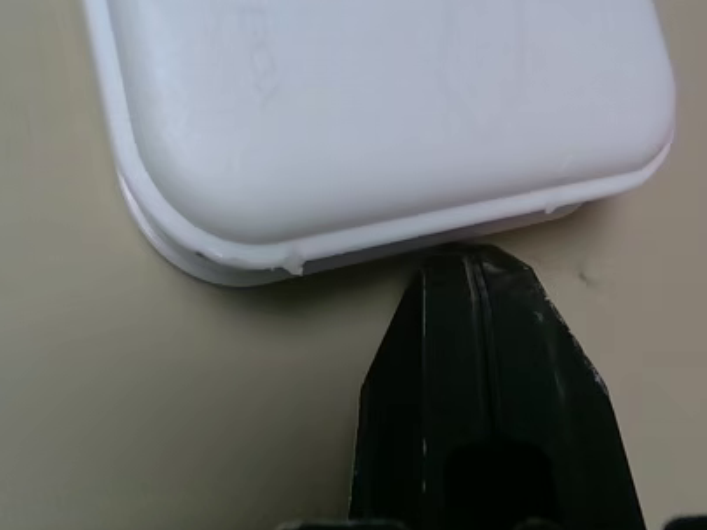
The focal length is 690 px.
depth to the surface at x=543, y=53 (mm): 113
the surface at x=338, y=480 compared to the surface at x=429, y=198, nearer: surface at x=429, y=198
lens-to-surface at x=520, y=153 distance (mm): 109
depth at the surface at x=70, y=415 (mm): 121
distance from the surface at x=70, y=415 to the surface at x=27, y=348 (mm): 13
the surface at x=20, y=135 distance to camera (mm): 132
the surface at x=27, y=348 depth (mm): 122
